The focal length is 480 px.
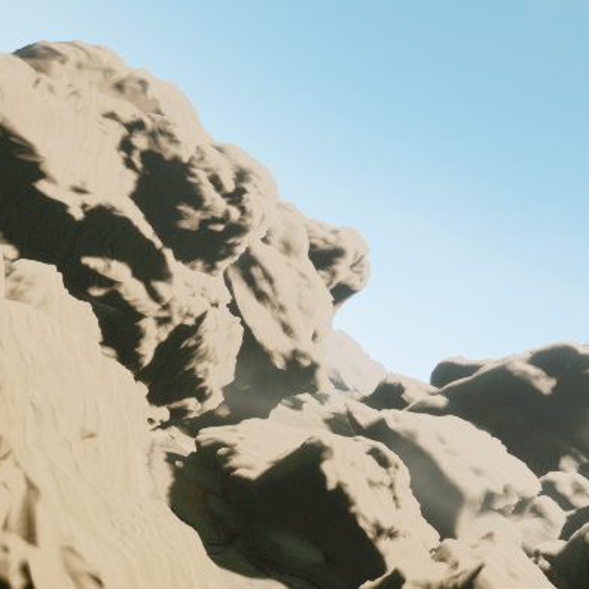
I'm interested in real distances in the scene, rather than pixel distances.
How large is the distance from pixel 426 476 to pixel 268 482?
132 ft

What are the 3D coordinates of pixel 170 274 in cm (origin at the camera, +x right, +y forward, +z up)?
(-1462, 6090, 226)

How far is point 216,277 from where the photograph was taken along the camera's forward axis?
67.2 meters

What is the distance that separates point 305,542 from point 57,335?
27.8 m

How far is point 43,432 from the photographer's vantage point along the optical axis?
18.7 metres

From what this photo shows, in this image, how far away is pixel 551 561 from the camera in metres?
41.2

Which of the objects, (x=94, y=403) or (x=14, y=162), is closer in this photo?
(x=94, y=403)

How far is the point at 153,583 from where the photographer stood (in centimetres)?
1450

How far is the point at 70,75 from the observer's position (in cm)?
6135

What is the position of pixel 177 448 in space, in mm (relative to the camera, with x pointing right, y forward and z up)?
(-14369, 62512, -19789)

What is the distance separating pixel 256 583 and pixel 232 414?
39446 mm

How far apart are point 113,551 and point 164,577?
6.22 feet

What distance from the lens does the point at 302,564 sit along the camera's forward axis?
41.1m

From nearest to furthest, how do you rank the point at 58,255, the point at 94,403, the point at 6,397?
the point at 6,397 → the point at 94,403 → the point at 58,255

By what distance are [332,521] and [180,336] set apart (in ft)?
93.9

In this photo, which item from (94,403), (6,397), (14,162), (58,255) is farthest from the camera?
(58,255)

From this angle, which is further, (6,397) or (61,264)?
(61,264)

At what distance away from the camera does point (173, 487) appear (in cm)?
4831

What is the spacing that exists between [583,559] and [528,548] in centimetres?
3745

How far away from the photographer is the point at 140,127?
64128 mm

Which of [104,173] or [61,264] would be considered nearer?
[61,264]

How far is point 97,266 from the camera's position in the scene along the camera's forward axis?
56299 millimetres

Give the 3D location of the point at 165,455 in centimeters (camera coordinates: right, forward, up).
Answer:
(-1402, 5535, -1831)
